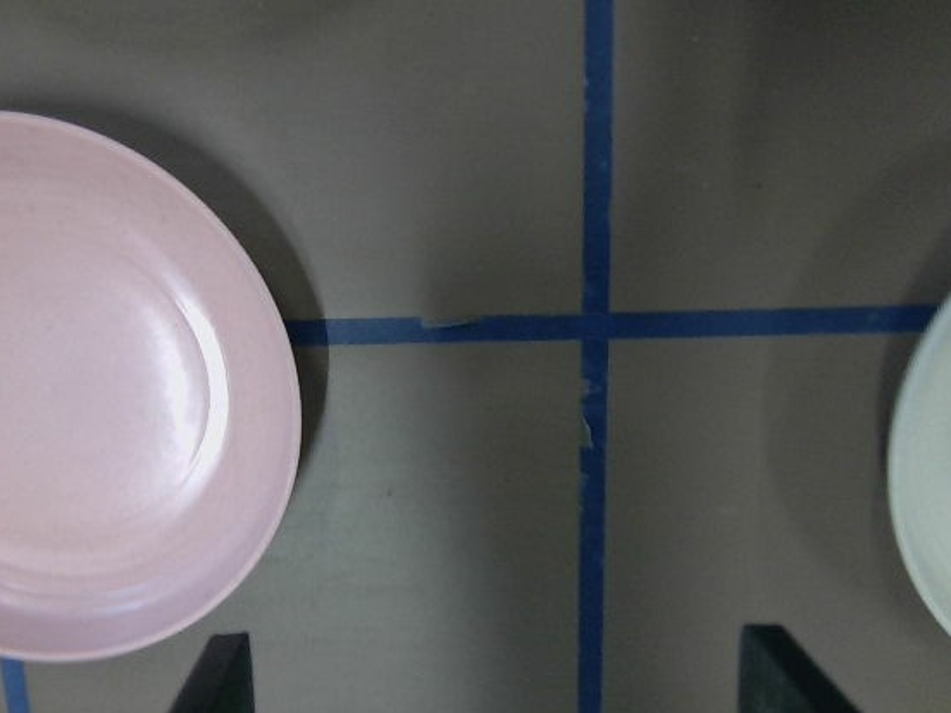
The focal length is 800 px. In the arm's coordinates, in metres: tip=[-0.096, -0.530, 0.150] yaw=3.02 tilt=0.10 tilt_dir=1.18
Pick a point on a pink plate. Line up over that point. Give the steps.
Pink plate: at (88, 410)
Spot straight below the gripper: (473, 433)
Error right in the image ≈ -0.146 m
Error up in the image ≈ 0.013 m
Image right, in the arm's axes = (cos(yaw), sin(yaw)) = (cos(3.02), sin(3.02)) = (-0.993, 0.121)
Image up, in the arm's axes = (-sin(yaw), cos(yaw)) = (-0.121, -0.993)
Move = error right · image right + error up · image up = -0.146 · (-0.993, 0.121) + 0.013 · (-0.121, -0.993) = (0.143, -0.031) m
Goal = tip + move = (-0.096, -0.530) + (0.143, -0.031) = (0.047, -0.561) m
Distance to move = √(0.143² + (-0.031)²) = 0.146 m
Already lined up (within 0.02 m)? 0.146 ≥ 0.02, so no
